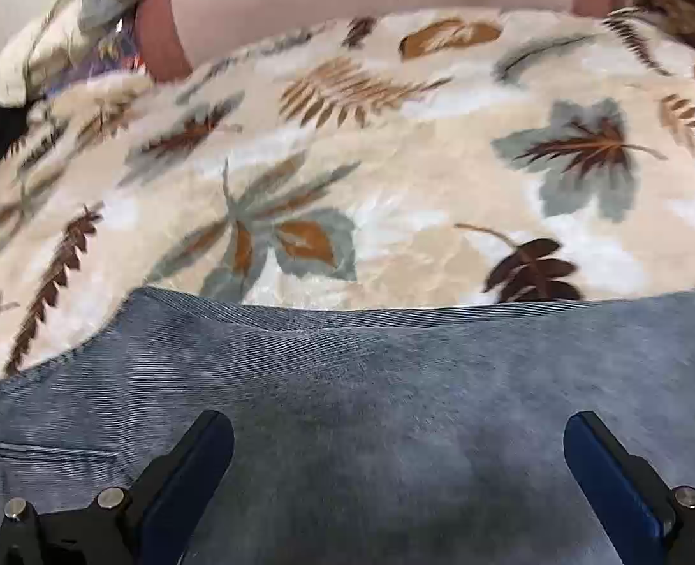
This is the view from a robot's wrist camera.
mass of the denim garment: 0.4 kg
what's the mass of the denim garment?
0.4 kg
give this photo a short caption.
a gripper reaching toward faded denim on an autumn leaf print fabric.
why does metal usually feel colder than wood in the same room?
metal conducts heat away from your skin faster than wood does.
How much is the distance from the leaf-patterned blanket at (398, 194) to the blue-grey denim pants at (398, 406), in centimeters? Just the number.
14.9
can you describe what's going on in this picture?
a gripper with two dark fingers is held over a piece of blue-grey denim clothing. the denim is lying on cream-colored fabric printed with brown, orange and grey-green leaves. some pinkish fabric and other cloth can be seen at the far edge.
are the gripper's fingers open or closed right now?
open, spread wide apart
